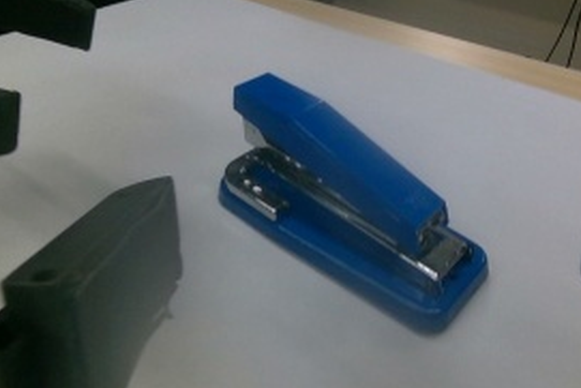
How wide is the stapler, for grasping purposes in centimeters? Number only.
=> 5.9
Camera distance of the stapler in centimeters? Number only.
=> 19.5
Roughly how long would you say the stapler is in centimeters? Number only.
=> 13.0
